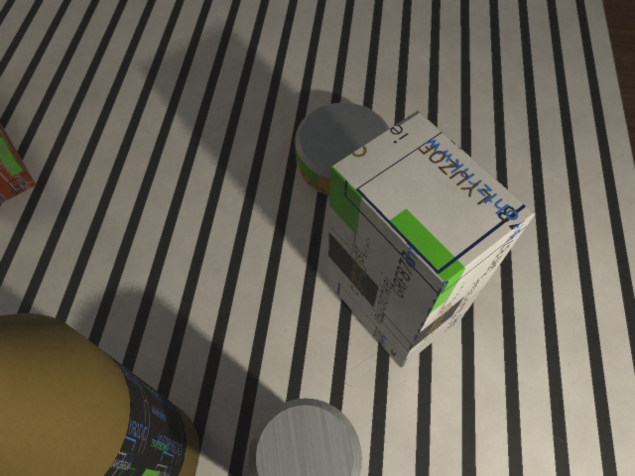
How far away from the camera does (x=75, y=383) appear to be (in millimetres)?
193

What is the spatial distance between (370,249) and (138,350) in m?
0.209

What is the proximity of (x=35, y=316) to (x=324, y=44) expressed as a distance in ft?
1.430

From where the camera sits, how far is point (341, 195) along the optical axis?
0.294 metres

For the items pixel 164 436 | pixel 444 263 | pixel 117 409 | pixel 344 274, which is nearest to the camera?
pixel 117 409

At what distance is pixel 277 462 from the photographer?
0.238 metres

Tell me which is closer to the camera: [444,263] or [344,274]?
[444,263]

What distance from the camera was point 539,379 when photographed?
38.7cm

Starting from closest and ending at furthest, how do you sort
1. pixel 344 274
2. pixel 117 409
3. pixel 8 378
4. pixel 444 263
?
pixel 8 378, pixel 117 409, pixel 444 263, pixel 344 274

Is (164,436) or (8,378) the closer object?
(8,378)

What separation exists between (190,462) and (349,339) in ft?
0.464

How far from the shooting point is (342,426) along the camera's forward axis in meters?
0.245

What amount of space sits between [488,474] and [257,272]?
22.6 cm

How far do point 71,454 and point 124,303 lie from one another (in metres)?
0.239

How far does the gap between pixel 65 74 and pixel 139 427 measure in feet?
1.400

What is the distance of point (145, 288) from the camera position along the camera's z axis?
0.424m

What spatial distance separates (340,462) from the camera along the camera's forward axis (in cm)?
23.8

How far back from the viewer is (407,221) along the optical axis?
0.873 feet

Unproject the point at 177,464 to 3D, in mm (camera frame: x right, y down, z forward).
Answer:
(-84, 136, 313)

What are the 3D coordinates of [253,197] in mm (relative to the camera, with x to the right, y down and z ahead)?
(-57, -36, 464)

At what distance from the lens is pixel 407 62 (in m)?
0.540

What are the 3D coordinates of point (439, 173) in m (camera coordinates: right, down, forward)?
(0.065, -0.035, 0.280)

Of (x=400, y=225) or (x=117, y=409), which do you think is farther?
(x=400, y=225)
